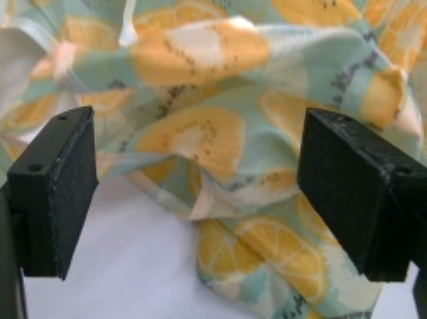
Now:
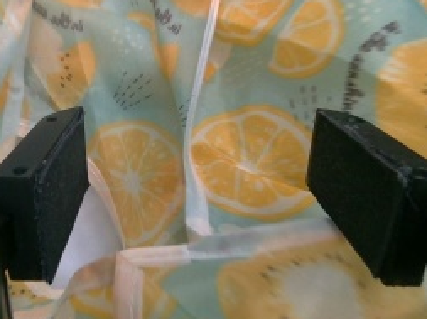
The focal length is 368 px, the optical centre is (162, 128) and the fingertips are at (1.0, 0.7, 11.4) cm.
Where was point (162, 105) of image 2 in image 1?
[118, 7]
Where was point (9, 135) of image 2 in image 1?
out of view
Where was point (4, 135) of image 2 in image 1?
out of view
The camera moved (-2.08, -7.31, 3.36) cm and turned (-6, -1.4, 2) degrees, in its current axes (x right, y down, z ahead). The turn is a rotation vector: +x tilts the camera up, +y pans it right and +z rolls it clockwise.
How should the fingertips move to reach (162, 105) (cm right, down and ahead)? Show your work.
Match in image 1: (118, 7)
Lens distortion: small
Without the rotation = (118, 7) rotated by (6, 1.4, -2) degrees = (120, -35)
Disparity in y = -35 - 105 = -140 px
Pixels from centre = -35 - 128 = -163 px
Depth = (focal length * move down - pixels from centre * move ahead) / disparity = (368 * (-7.31) - (-163) * 3.36) / (-140) = (-2690.08 - (-547.68)) / (-140) = -2142.4 / (-140) = 15.3 cm
Right of the camera = (x - centre x) * depth / focal length = (162 - 162) * 15.3 / 368 = 0.0 cm
Down from the camera = (y - centre y) * depth / focal length = (105 - 128) * 15.3 / 368 = -1.0 cm
From the fingertips = (right, down, depth) - fingertips = (0.0, -1.0, 15.3) - (1.0, 0.7, 11.4) = (-1.0, -1.7, 3.9) cm
Would closing now pinch that exact spot? no
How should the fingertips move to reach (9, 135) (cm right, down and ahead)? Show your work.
Match in image 1: out of view, so can't triangulate
Depth by eye ~ 14.6 cm
Right of the camera = (x - centre x) * depth / focal length = (9 - 162) * 14.6 / 368 = -6.1 cm
Down from the camera = (y - centre y) * depth / focal length = (135 - 128) * 14.6 / 368 = 0.3 cm
From the fingertips = (right, down, depth) - fingertips = (-6.1, 0.3, 14.6) - (1.0, 0.7, 11.4) = (-7.1, -0.4, 3.2) cm
Would closing now pinch that exact spot? no
